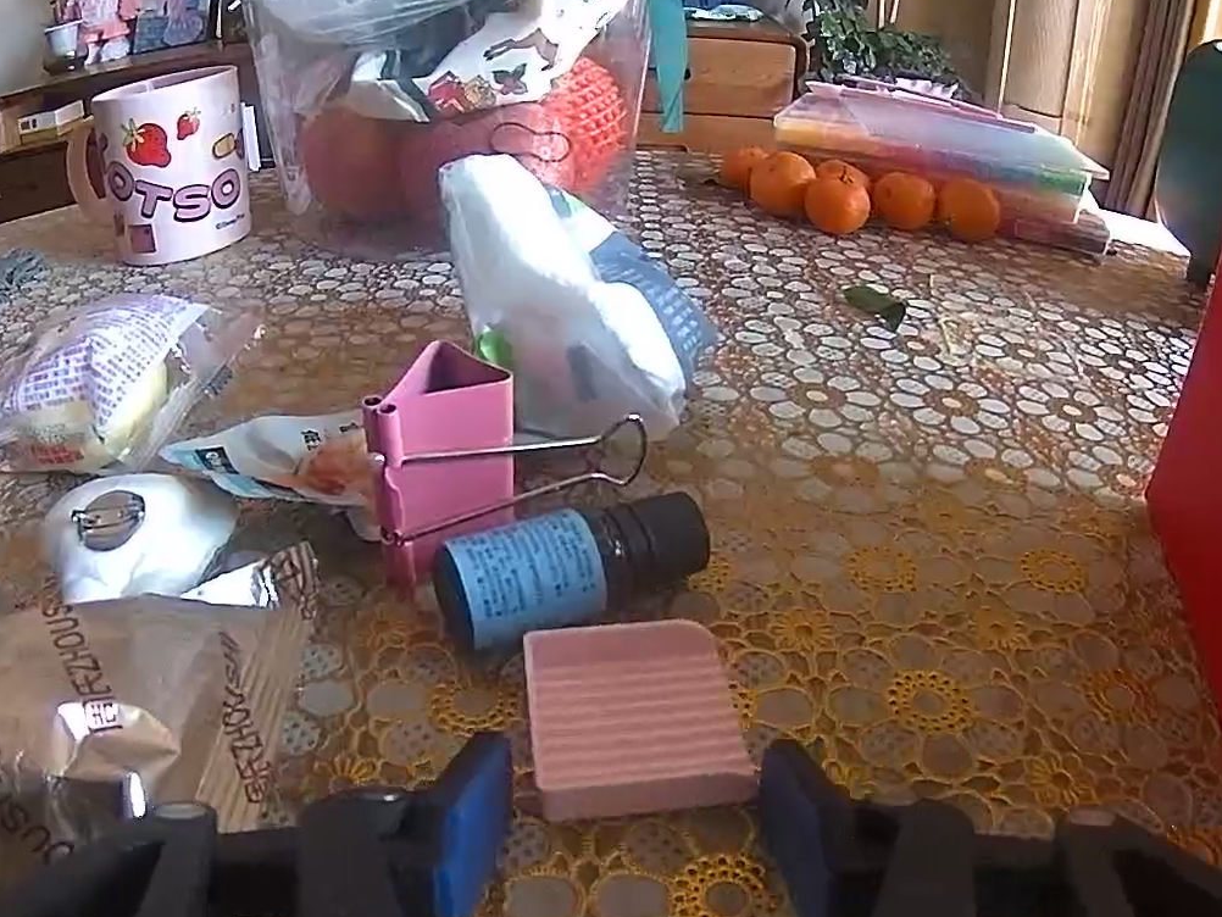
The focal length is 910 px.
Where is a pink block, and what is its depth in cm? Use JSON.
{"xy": [636, 728], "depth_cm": 16.1}
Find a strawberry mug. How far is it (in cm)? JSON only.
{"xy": [155, 150], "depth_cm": 37.6}
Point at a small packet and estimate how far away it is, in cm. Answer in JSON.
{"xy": [107, 376], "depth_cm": 22.9}
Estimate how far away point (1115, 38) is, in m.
1.293
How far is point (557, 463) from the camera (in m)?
0.253
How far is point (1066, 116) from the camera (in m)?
1.415
